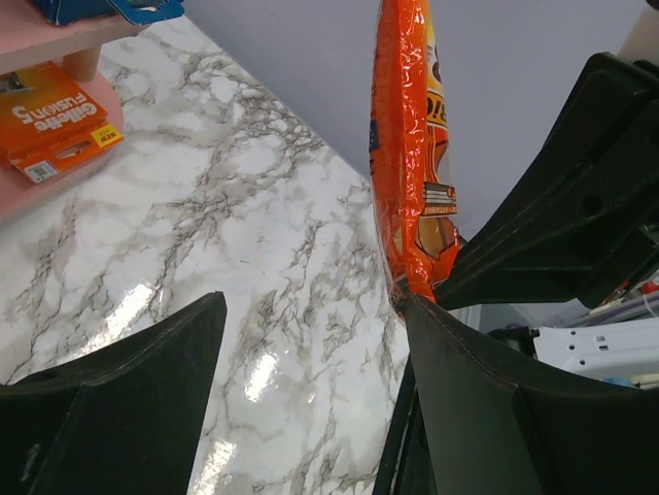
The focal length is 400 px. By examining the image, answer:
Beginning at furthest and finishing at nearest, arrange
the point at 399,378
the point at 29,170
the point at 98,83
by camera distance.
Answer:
the point at 399,378 → the point at 98,83 → the point at 29,170

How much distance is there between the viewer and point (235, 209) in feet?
1.63

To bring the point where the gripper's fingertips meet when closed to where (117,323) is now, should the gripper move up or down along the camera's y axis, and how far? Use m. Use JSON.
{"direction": "down", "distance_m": 0.045}

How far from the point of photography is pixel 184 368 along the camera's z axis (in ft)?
0.36

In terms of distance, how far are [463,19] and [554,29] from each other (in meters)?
0.11

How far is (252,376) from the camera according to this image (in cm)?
41.3

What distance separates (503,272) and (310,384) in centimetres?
31.3

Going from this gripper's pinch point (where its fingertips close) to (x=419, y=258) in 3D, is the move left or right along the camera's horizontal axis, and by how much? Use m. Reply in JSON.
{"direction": "right", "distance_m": 0.039}

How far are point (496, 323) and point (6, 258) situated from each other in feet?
2.30

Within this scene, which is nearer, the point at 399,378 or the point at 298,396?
the point at 298,396

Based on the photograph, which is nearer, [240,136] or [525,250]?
[525,250]

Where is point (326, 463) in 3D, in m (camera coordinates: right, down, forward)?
(-0.006, 0.219, 0.417)

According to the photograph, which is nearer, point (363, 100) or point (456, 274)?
point (456, 274)

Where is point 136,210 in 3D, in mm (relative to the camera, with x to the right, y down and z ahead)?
(-205, -43, 420)

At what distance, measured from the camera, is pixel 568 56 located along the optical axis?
52.3cm

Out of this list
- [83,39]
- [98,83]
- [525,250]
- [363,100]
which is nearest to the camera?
[525,250]

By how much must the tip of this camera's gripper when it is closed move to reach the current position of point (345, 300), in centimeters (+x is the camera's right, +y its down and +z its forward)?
(2.4, 4.5, 38.7)

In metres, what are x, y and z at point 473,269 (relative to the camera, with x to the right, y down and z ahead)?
(0.064, 0.008, 0.183)

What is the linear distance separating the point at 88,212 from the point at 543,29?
58.1cm

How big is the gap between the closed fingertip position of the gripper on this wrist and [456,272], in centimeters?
7.4

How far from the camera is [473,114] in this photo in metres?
0.61

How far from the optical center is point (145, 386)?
0.09 metres

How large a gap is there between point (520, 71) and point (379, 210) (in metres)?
0.51

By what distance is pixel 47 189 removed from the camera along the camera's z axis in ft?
1.15

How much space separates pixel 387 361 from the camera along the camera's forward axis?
532 mm

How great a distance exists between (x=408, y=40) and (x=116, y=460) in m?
0.17

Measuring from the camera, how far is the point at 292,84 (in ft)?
2.19
